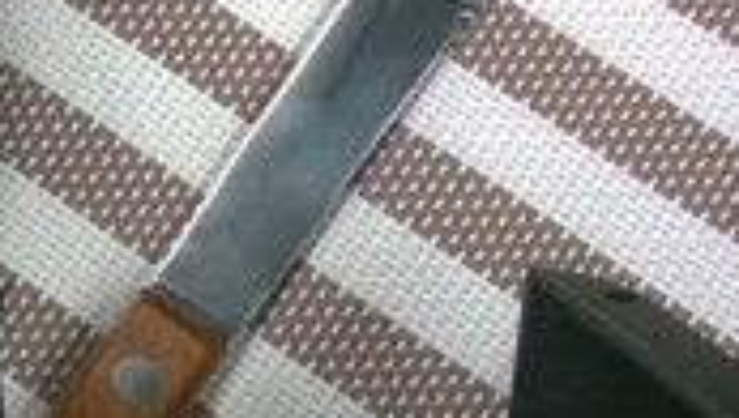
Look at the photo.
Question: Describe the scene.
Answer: A knife with a metal blade and a wooden handle lies diagonally on a woven surface with brown and white stripes. A dark, angular object, probably part of the gripper, shows at the lower right.

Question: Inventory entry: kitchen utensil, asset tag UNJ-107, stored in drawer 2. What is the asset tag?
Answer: The asset tag is UNJ-107.

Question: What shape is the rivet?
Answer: Round, like a disc.

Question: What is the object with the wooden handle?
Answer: It is a knife.

Question: Estimate how far from the lens the striped placemat at pixel [608, 142] is. I need it in inches. Answer in JSON.
Answer: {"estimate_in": 5.3}

